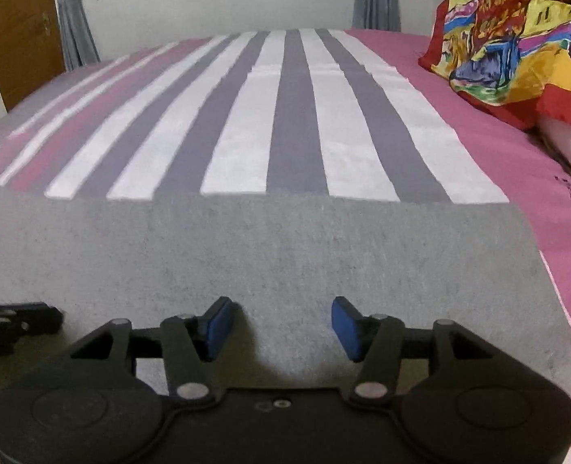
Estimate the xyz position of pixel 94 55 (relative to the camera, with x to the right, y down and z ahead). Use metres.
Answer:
(-1.256, -1.164, 1.428)

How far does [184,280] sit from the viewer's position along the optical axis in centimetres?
17.9

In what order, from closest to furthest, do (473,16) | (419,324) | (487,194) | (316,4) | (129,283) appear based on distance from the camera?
1. (419,324)
2. (129,283)
3. (487,194)
4. (473,16)
5. (316,4)

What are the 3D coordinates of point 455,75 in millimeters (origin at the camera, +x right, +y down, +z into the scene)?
(305, -281, 424)

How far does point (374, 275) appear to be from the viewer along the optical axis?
0.172 m

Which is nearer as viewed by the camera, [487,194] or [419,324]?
[419,324]

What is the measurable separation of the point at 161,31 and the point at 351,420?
6.773 feet

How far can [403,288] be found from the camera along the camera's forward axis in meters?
0.164

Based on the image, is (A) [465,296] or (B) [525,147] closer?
(A) [465,296]

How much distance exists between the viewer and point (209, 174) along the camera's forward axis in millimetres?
260

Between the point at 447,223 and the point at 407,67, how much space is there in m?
0.470

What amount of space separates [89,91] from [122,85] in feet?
0.425

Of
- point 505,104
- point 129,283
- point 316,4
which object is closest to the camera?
point 129,283

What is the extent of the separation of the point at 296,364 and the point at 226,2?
1932 millimetres

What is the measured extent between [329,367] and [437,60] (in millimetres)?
681

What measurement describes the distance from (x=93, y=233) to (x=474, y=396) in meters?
0.261

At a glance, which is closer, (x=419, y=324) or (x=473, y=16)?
(x=419, y=324)

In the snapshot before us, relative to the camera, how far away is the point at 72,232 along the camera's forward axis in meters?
0.217

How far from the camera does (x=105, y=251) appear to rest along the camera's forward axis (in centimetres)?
20.0

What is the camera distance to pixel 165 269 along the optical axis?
18.6 cm

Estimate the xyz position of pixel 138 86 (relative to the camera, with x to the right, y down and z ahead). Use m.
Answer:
(-0.303, -0.301, 0.517)

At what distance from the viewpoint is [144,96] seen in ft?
1.501

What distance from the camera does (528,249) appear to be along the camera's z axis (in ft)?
0.543
